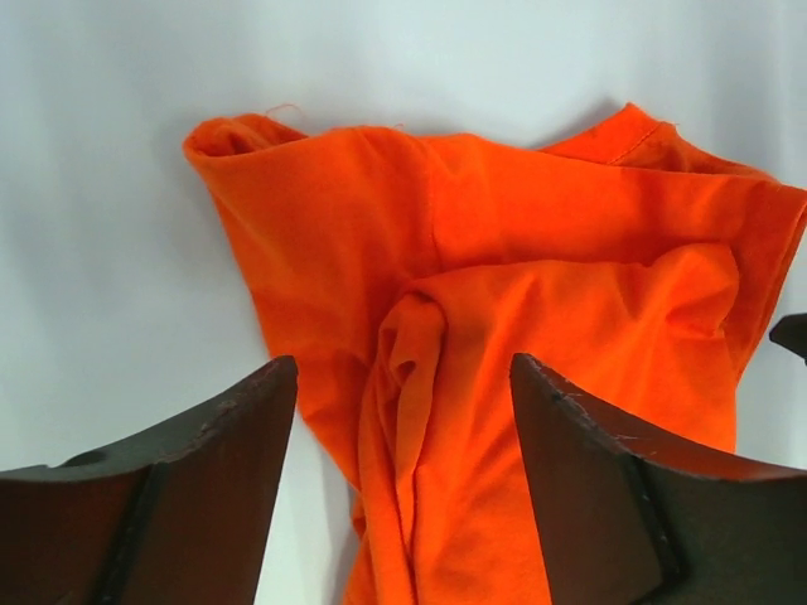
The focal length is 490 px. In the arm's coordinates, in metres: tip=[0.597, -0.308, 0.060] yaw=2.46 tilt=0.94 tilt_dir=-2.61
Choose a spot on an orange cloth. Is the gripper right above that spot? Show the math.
Orange cloth: pixel (632, 217)
Where the gripper would land: (394, 357)
Gap right in the picture ≈ 0.130 m
Gap up in the picture ≈ 0.054 m
Picture right, in the arm's axes = (cos(yaw), sin(yaw)) = (cos(2.46), sin(2.46)) = (-0.777, 0.630)
Picture up, in the arm's axes = (-sin(yaw), cos(yaw)) = (-0.630, -0.777)
Move = gap right × picture right + gap up × picture up = 0.130 × (-0.777, 0.630) + 0.054 × (-0.630, -0.777) = (-0.135, 0.040) m
Goal = tip + move = (0.597, -0.308) + (-0.135, 0.040) = (0.462, -0.268) m
Distance to move = √((-0.135)² + 0.040²) = 0.141 m
Lined up (within 0.02 m)? 0.141 ≥ 0.02, so no
